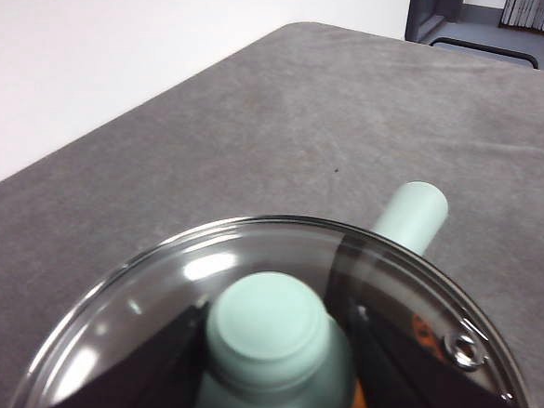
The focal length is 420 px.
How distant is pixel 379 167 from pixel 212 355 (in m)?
0.382

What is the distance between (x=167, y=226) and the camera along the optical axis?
39.4 cm

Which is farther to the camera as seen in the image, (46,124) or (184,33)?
(184,33)

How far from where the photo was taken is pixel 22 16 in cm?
41.5

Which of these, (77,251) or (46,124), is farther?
(46,124)

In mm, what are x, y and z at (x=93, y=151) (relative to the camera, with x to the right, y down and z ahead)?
(-203, -60, 488)

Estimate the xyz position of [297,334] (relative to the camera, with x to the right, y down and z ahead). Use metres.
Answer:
(0.006, 0.031, 0.099)

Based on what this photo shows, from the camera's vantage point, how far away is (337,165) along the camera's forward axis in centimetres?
45.7

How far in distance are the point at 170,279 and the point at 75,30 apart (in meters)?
0.395

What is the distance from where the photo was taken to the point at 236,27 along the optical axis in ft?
2.190

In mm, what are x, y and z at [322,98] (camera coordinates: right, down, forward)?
(67, -141, 566)

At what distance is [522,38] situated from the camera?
2.702 metres

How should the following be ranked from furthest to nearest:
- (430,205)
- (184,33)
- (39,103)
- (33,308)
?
1. (184,33)
2. (39,103)
3. (33,308)
4. (430,205)

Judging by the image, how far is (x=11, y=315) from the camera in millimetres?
326

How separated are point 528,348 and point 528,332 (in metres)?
0.013

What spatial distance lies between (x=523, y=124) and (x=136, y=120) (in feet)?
1.552

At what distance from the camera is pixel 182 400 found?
3.86 inches

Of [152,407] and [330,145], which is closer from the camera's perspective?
[152,407]

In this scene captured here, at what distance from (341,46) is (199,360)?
0.665 m

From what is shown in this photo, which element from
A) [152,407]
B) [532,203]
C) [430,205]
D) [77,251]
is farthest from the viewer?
[532,203]

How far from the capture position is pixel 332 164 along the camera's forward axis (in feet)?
1.508

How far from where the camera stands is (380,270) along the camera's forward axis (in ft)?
0.578

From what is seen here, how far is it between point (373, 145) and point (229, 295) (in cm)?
40.7
